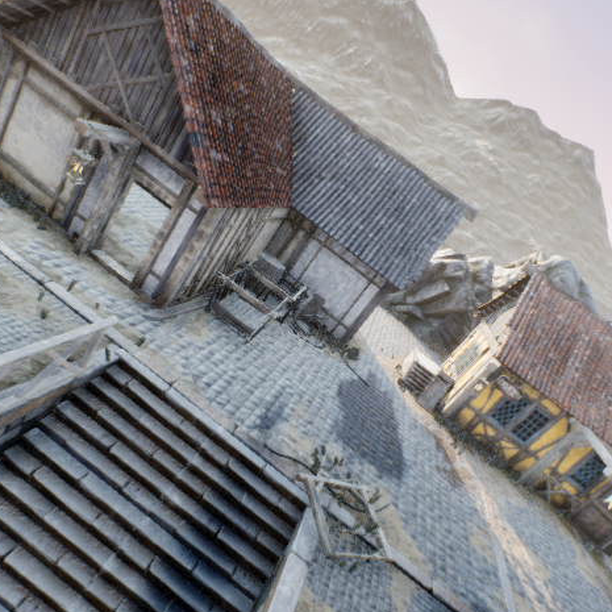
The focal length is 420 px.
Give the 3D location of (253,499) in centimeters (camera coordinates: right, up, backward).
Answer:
(-92, -340, -738)

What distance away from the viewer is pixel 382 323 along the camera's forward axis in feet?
65.1

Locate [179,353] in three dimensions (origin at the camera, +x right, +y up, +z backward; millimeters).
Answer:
(-2641, -995, -8923)

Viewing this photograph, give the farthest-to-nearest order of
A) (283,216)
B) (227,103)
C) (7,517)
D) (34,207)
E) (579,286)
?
(579,286)
(283,216)
(34,207)
(227,103)
(7,517)

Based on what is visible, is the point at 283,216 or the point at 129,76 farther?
the point at 283,216

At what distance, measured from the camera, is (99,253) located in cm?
997

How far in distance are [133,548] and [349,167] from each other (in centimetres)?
1172

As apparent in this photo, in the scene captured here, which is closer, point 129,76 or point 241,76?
point 129,76

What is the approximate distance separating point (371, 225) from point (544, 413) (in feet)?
27.5

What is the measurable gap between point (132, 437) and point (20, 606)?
2520mm

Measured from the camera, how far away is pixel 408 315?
22.5m

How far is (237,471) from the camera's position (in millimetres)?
7426

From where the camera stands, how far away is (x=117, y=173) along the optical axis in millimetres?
8924

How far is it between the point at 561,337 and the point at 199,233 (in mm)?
12141

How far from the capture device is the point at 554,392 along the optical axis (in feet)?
42.8

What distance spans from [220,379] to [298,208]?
6.20m

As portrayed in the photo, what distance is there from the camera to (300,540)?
22.3ft

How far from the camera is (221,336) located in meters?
10.5

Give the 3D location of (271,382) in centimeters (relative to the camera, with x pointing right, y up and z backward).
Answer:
(-81, -183, -1009)

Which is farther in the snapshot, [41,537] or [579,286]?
[579,286]

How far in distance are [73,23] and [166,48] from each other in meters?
2.07

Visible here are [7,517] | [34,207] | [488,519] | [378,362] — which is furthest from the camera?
[378,362]

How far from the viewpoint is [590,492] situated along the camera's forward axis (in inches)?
542
